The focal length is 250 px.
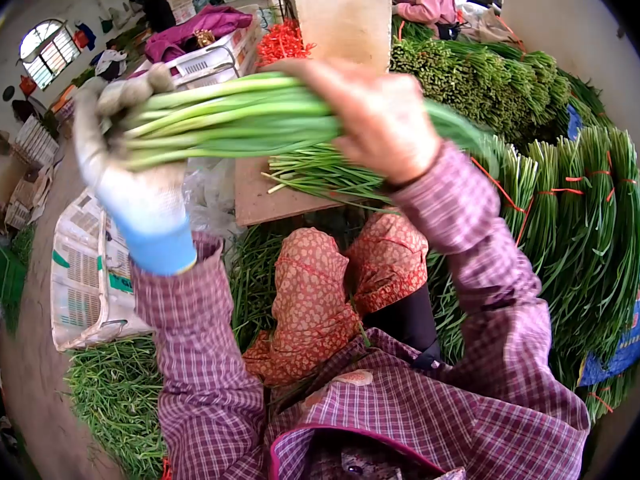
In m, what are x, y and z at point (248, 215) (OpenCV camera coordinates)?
(-0.156, -0.052, 0.515)

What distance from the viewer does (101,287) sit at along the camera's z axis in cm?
50.9

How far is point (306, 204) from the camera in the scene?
51.9 centimetres

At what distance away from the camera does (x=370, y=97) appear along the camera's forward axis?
141mm

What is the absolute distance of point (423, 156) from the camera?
16.7cm

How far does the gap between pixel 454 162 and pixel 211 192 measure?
82.6 centimetres

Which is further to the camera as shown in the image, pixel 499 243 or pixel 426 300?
pixel 426 300

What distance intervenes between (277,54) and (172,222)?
623mm

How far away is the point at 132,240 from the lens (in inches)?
5.66

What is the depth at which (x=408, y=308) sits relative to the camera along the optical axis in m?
0.448

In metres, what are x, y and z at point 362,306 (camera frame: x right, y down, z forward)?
(0.094, 0.146, 0.525)

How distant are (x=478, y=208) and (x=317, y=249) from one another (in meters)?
0.304

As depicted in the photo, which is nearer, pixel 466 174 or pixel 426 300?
pixel 466 174

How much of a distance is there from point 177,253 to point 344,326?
0.356m

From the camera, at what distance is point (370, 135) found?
0.157 m

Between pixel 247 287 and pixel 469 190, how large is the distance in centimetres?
66.2

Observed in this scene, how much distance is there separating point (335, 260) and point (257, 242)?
455 millimetres

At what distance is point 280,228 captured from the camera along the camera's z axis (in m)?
0.877

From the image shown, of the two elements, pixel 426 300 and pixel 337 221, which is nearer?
pixel 426 300

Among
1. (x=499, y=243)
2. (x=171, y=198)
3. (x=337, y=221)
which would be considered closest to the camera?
(x=171, y=198)

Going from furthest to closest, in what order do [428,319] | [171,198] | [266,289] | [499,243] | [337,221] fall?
[337,221] → [266,289] → [428,319] → [499,243] → [171,198]

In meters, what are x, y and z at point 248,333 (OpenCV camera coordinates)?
(-0.207, 0.274, 0.659)

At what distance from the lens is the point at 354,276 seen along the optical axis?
21.77 inches
